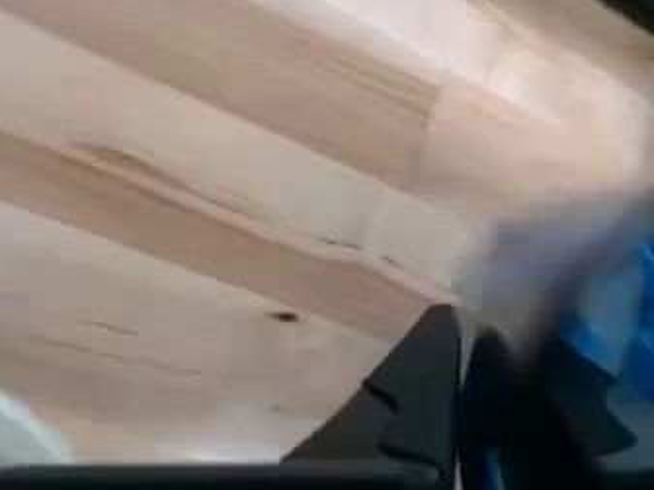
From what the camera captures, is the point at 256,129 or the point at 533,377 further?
the point at 256,129

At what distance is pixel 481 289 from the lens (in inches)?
8.19

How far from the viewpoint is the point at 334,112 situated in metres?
0.197

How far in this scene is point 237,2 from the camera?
0.190 metres

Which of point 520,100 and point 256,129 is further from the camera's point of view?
point 520,100

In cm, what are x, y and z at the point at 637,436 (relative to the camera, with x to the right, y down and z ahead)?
(3.1, 1.9, 6.0)

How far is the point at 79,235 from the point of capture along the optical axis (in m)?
0.175

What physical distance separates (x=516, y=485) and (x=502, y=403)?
0.035ft

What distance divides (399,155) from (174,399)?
98 mm

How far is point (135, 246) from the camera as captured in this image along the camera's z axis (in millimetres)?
179

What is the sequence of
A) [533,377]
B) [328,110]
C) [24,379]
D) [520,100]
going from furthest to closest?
[520,100], [328,110], [24,379], [533,377]

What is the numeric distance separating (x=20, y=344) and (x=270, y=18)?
0.112 m

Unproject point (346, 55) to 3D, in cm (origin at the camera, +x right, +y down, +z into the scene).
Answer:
(0.7, -6.0, 19.9)

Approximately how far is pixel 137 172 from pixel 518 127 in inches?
4.95

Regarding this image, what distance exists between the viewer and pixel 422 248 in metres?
0.202

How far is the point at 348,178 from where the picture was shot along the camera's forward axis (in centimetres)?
19.7

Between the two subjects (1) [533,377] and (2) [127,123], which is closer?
(1) [533,377]

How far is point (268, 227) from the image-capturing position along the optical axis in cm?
19.0

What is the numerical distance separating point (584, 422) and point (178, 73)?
15.5 cm

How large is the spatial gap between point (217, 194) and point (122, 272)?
0.033m

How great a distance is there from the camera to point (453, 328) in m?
0.092

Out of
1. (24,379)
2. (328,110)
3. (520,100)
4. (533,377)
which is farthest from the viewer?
(520,100)

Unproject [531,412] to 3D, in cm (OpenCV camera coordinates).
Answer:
(2.4, 2.0, 7.3)
